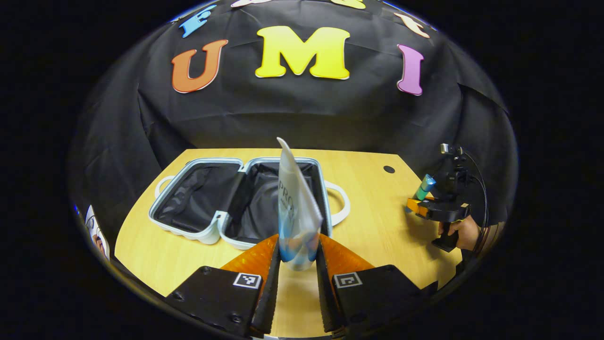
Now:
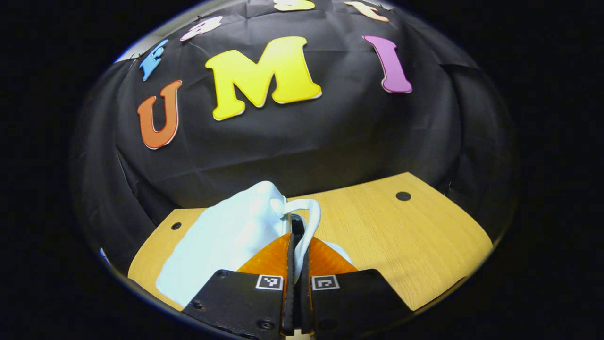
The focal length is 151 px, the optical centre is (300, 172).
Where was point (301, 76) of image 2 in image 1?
[337, 61]
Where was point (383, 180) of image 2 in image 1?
[376, 154]
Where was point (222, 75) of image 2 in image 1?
[271, 43]
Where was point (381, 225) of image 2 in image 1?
[366, 182]
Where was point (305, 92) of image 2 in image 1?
[336, 73]
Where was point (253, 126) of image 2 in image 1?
[288, 88]
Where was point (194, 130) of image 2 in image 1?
[231, 81]
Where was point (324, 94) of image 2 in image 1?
[350, 78]
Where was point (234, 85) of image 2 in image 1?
[280, 53]
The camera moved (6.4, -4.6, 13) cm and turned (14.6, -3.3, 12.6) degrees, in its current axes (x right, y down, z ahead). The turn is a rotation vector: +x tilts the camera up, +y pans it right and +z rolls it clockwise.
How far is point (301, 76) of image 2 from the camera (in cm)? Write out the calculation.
Same point in image 1: (337, 61)
Lens distortion: too large to triangulate
Depth: about 35.8 cm
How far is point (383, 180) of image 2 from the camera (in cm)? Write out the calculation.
Same point in image 1: (376, 154)
Lens distortion: too large to triangulate
Depth: about 50.5 cm
